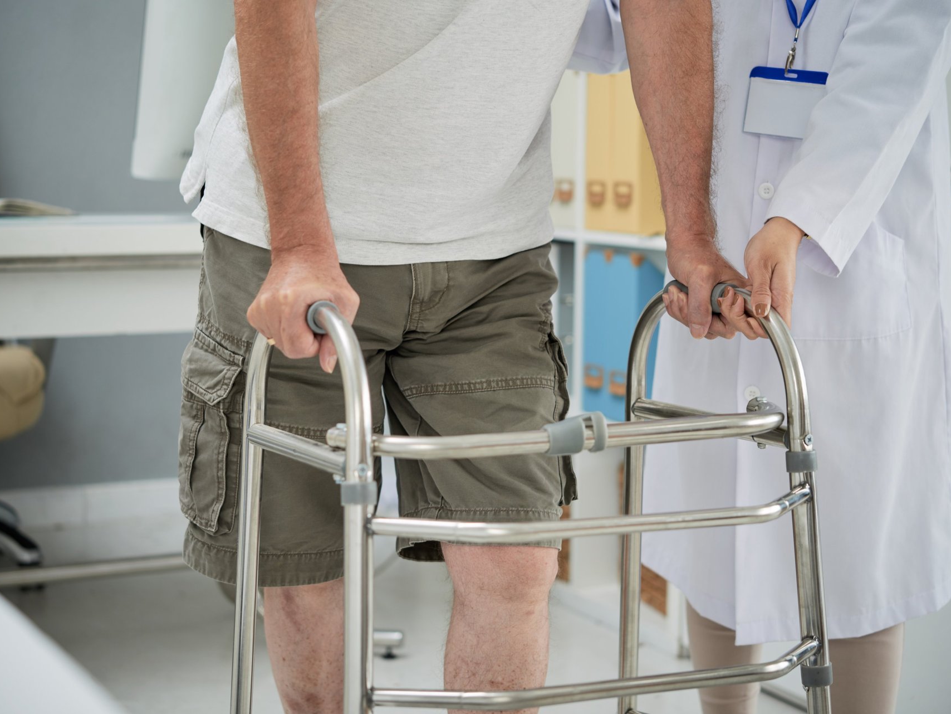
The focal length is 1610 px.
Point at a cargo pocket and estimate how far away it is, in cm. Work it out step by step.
Location: (207, 433)
Edges: (207, 335), (207, 532)
Size in pixels = 532 - 335 = 197 px
Physical size ~ 22.0 cm
Depth = focal length * physical size / size in pixels = 1610 * 22.0 / 197 = 179.8 cm
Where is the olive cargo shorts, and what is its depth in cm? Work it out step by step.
Location: (422, 381)
Edges: (179, 461), (560, 352)
Size in pixels = sqrt((560 - 179)**2 + (461 - 352)**2) = 396 px
Physical size ~ 44.3 cm
Depth = focal length * physical size / size in pixels = 1610 * 44.3 / 396 = 180.1 cm
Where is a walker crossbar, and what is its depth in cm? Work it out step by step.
Location: (586, 524)
Edges: (374, 533), (810, 495)
Size in pixels = sqrt((810 - 374)**2 + (533 - 495)**2) = 438 px
Physical size ~ 38.8 cm
Depth = focal length * physical size / size in pixels = 1610 * 38.8 / 438 = 142.6 cm
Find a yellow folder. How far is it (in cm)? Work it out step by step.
Location: (618, 161)
Edges: (606, 76), (631, 232)
Size in pixels = sqrt((631 - 606)**2 + (232 - 76)**2) = 158 px
Physical size ~ 30.4 cm
Depth = focal length * physical size / size in pixels = 1610 * 30.4 / 158 = 309.8 cm
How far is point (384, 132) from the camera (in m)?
1.73
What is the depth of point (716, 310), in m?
1.73
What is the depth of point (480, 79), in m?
1.73
